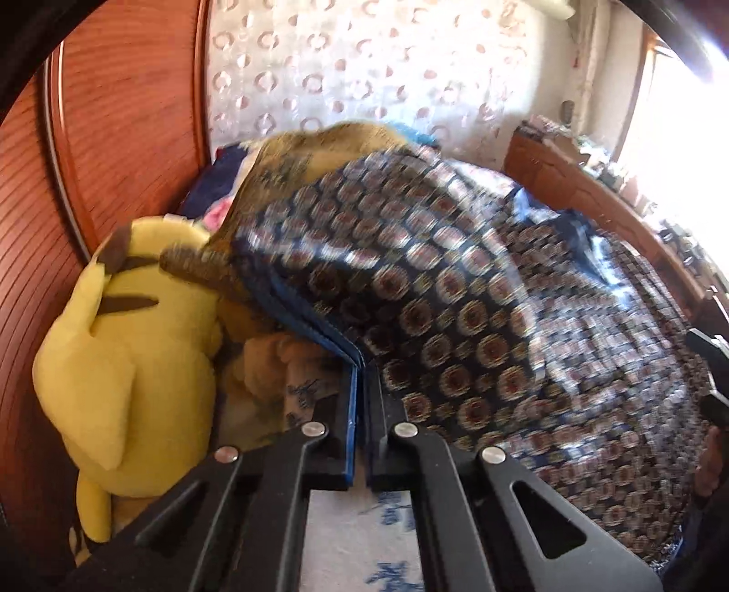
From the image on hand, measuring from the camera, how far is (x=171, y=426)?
0.209 m

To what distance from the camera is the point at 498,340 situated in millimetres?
118

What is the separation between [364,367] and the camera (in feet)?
0.377

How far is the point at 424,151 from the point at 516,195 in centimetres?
20.2

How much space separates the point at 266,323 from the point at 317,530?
4.23 inches

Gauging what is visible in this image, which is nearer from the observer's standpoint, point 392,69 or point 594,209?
point 594,209

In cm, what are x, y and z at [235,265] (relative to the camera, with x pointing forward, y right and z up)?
(12.7, -6.2, 1.8)

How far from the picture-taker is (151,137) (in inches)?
19.41

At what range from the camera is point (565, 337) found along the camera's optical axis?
176 mm

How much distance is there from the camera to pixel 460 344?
0.394ft

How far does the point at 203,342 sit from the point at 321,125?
182.2 cm

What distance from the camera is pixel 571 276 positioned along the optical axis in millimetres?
220

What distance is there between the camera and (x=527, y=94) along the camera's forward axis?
1.435 m

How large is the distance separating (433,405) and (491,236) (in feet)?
0.315

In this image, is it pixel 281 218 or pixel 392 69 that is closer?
pixel 281 218

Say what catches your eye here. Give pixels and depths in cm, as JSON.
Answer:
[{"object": "yellow plush toy", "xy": [132, 337], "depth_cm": 22.1}]

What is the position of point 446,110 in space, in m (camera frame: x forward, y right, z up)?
(1.587, 0.601, 1.366)

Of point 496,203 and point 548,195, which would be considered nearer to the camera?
point 496,203
